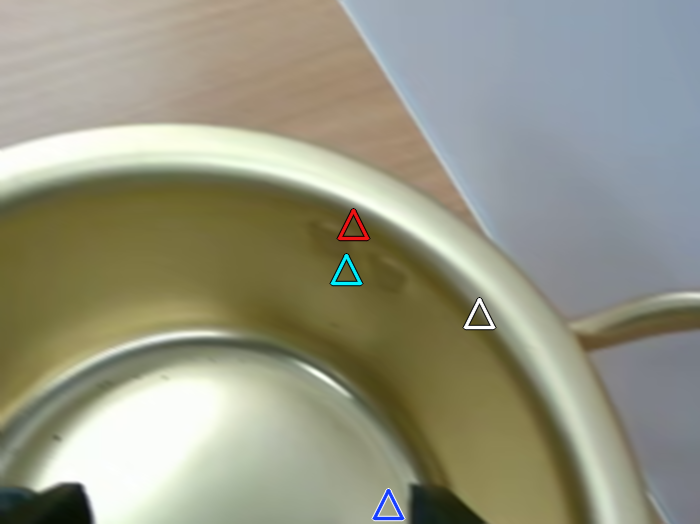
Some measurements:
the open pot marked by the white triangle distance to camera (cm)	12.3
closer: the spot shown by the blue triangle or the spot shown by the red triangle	spot shown by the red triangle
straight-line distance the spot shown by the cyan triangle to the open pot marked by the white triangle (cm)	3.7
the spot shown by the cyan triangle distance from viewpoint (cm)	14.9
